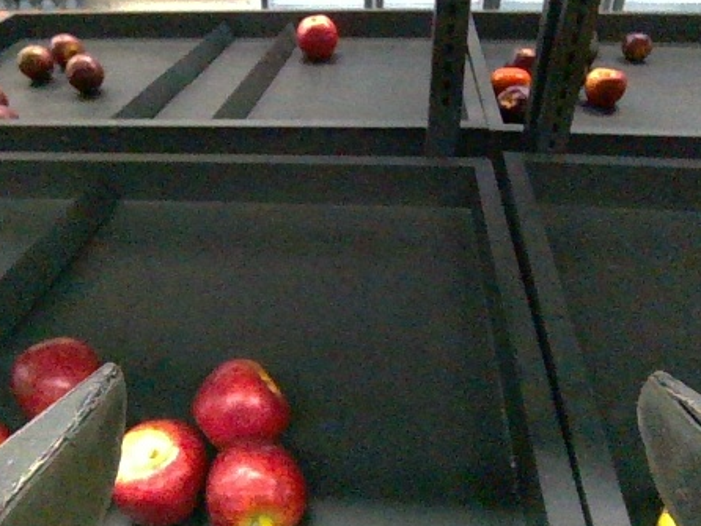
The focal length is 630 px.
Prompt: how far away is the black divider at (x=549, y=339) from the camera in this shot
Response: 59.7 cm.

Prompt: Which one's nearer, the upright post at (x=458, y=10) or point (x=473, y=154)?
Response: The upright post at (x=458, y=10).

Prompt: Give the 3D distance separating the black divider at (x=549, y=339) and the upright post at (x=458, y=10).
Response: 46.6 cm.

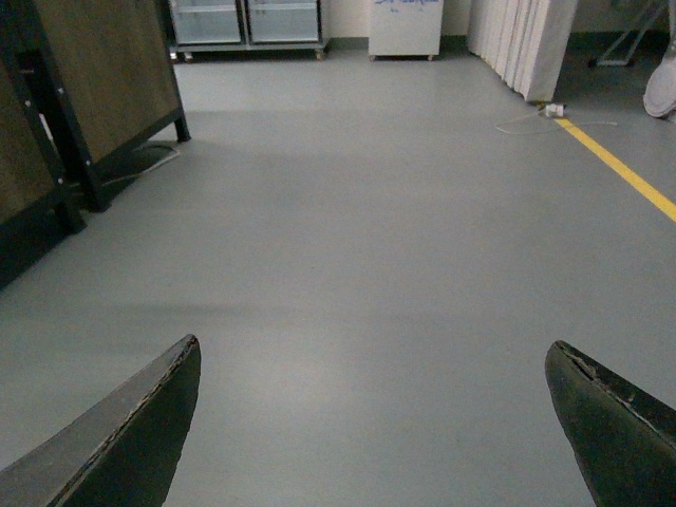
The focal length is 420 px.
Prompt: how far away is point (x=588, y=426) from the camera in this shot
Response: 8.4 cm.

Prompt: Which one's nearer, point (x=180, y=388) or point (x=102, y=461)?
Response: Point (x=102, y=461).

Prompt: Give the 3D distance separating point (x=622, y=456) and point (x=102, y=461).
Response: 8.9 cm.

